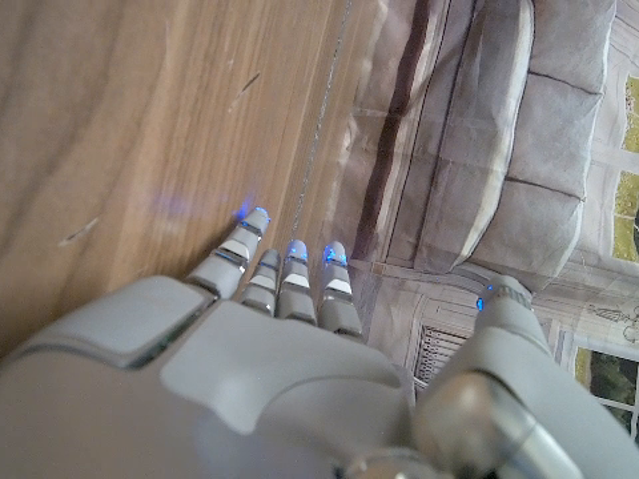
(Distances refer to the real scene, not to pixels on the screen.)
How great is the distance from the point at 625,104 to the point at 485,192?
1.059 ft

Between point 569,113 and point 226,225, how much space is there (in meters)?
0.661

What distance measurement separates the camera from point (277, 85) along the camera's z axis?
203 millimetres

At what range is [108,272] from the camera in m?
0.101

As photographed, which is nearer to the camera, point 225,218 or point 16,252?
point 16,252

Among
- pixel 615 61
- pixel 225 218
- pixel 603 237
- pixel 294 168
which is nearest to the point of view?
pixel 225 218

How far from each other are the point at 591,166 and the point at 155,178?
70.3cm

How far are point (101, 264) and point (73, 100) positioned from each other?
0.045 meters

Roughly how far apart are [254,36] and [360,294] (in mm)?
513

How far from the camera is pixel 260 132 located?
0.640 feet

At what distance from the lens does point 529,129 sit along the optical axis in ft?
1.756

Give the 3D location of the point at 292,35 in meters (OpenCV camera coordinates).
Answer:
(-0.018, -0.128, 0.208)

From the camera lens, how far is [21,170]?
2.76 inches

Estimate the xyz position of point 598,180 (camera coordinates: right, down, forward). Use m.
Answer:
(0.507, -0.099, 0.526)

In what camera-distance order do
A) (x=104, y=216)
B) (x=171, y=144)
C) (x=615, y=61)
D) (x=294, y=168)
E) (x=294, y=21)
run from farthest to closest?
(x=615, y=61), (x=294, y=168), (x=294, y=21), (x=171, y=144), (x=104, y=216)

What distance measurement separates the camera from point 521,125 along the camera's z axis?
534 millimetres

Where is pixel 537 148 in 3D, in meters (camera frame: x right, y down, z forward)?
(0.396, -0.152, 0.532)

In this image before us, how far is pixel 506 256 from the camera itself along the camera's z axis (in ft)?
1.759

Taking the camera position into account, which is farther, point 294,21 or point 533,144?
point 533,144

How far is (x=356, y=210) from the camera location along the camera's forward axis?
1.947 ft

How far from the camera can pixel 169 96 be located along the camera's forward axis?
0.360 feet

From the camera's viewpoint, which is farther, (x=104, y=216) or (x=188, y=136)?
(x=188, y=136)

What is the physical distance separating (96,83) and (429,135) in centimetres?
57.0
